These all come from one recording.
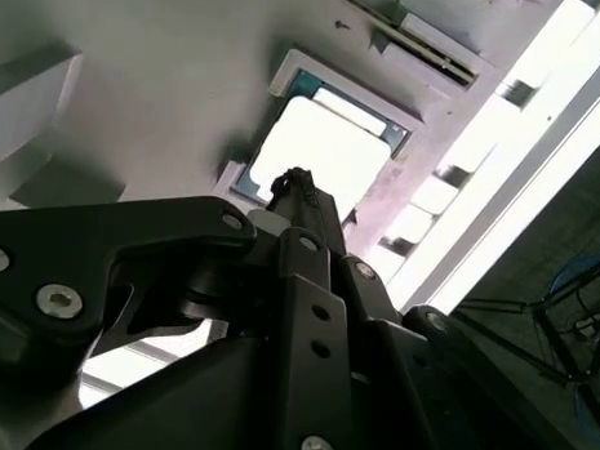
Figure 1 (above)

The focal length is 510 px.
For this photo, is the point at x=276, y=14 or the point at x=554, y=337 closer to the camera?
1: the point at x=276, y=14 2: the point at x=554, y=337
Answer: 1: the point at x=276, y=14
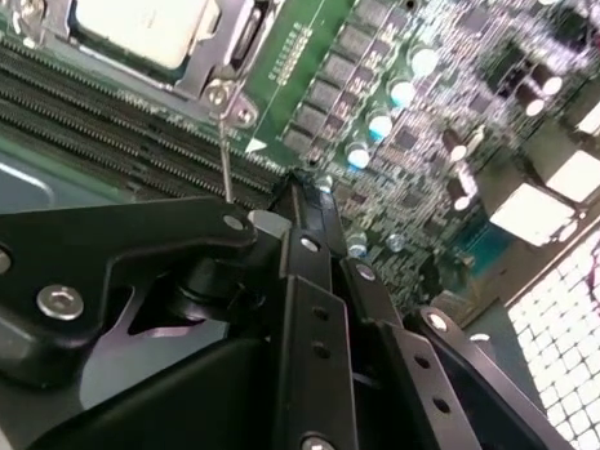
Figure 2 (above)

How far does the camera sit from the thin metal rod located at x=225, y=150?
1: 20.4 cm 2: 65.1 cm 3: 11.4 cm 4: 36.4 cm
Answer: 1: 20.4 cm
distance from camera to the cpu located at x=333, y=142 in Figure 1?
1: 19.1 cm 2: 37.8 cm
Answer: 1: 19.1 cm
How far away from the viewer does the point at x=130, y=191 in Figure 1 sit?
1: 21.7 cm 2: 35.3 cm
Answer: 1: 21.7 cm
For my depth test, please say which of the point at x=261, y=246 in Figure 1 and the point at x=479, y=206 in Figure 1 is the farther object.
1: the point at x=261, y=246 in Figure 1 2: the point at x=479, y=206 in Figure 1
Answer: 2: the point at x=479, y=206 in Figure 1
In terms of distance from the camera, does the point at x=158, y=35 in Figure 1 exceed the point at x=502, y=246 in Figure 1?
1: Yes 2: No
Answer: 2: No
